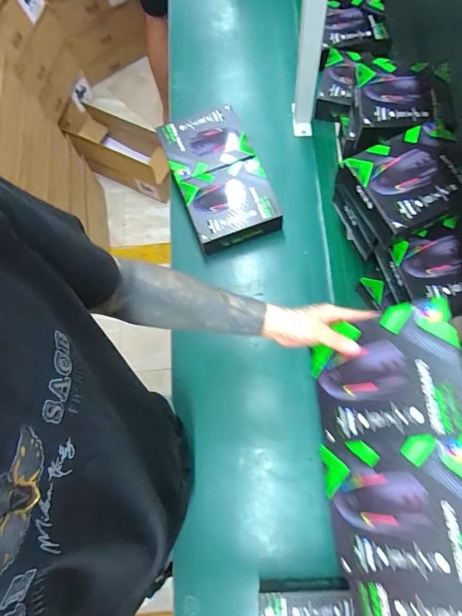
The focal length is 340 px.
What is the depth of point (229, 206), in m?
0.711
